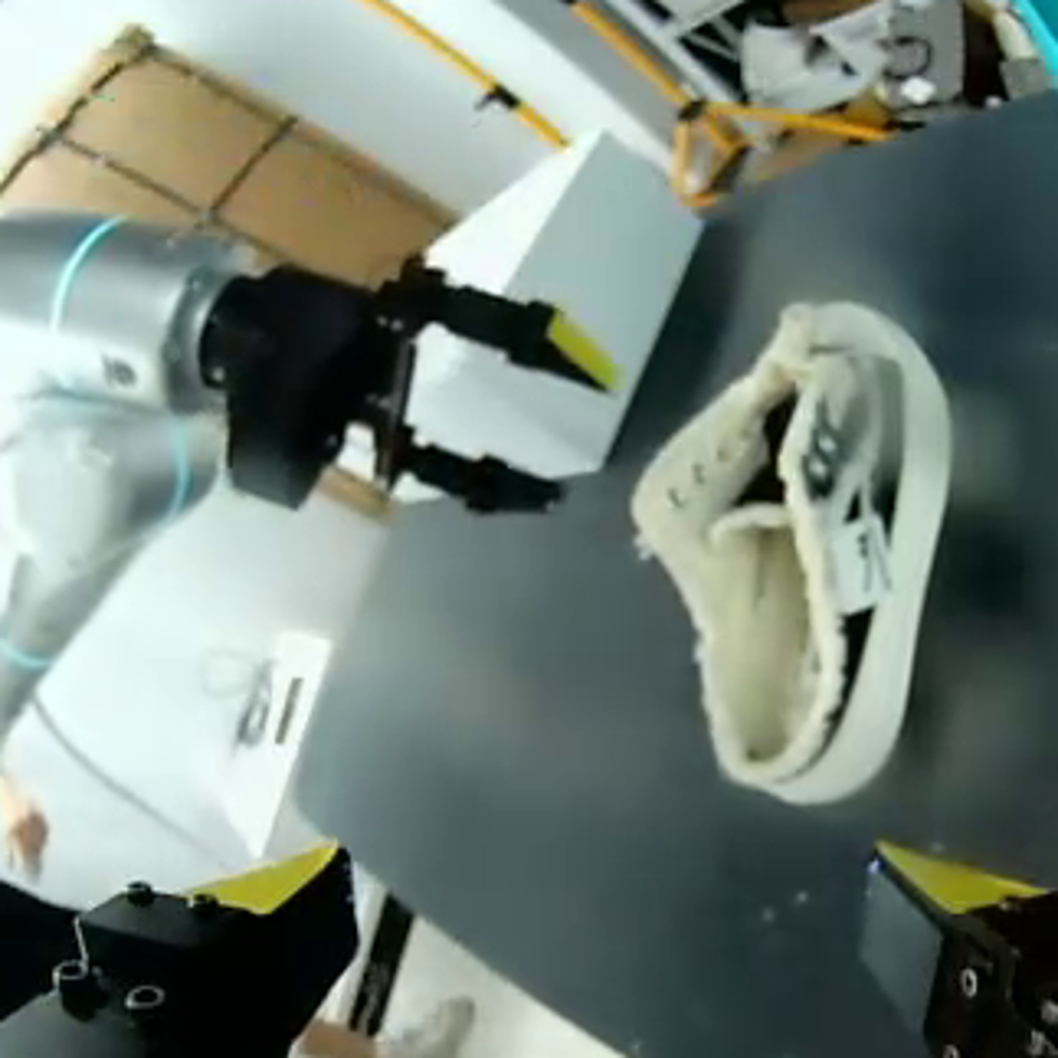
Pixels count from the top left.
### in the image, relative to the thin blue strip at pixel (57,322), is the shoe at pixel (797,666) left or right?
Right

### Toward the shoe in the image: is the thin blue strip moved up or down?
Down

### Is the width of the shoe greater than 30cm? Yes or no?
No

